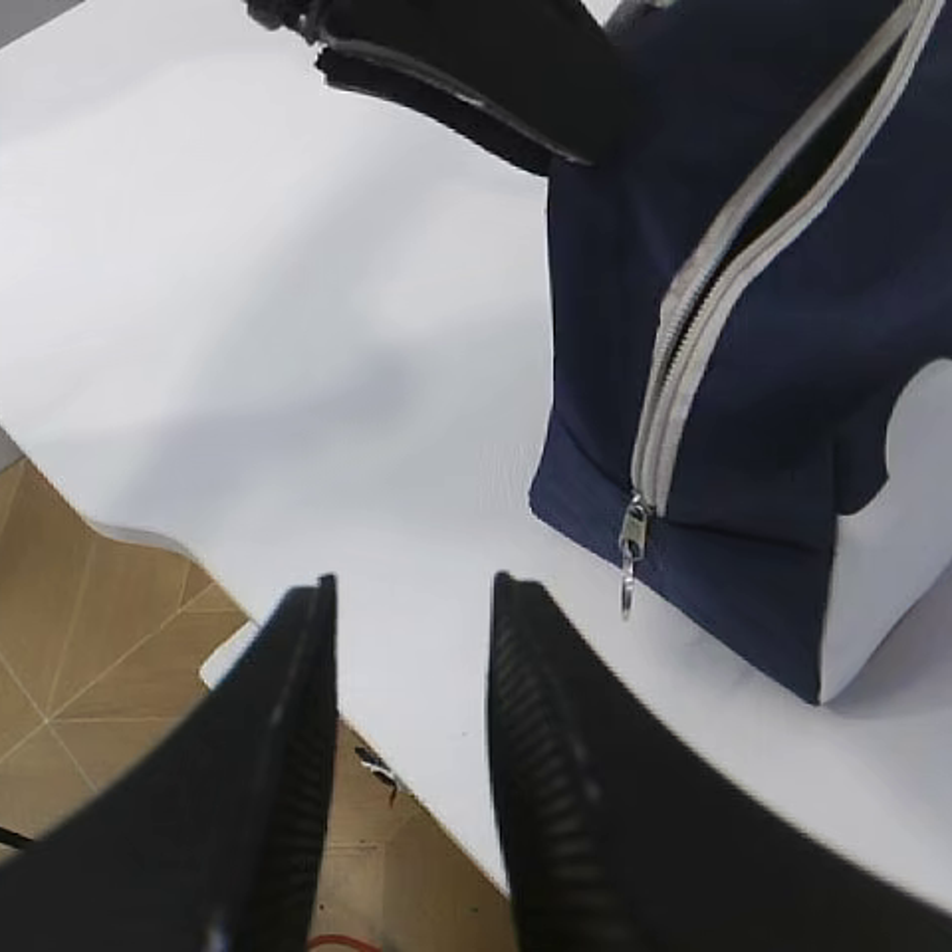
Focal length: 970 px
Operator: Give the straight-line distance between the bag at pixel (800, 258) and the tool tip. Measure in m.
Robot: 0.167 meters
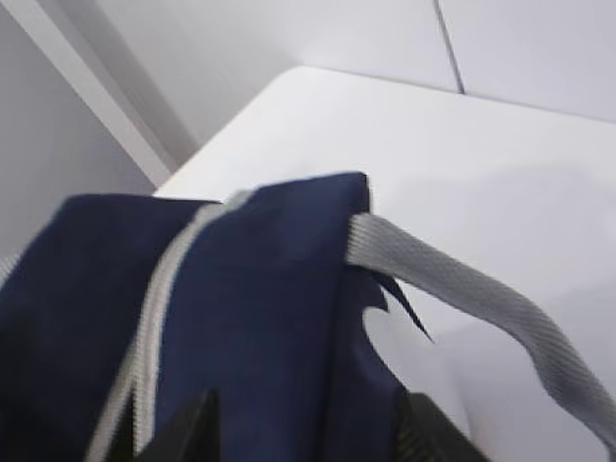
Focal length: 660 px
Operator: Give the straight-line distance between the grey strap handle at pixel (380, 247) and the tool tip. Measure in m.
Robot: 0.084 meters
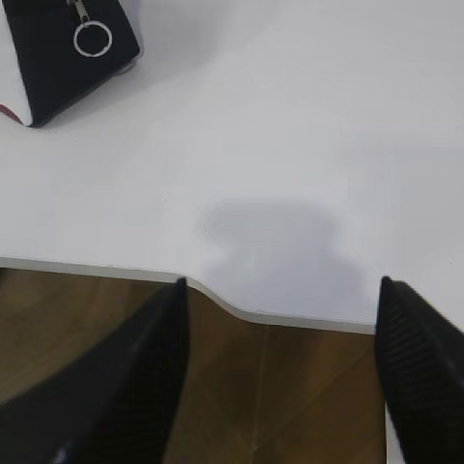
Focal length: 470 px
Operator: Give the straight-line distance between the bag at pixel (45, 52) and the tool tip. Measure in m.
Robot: 0.351 meters
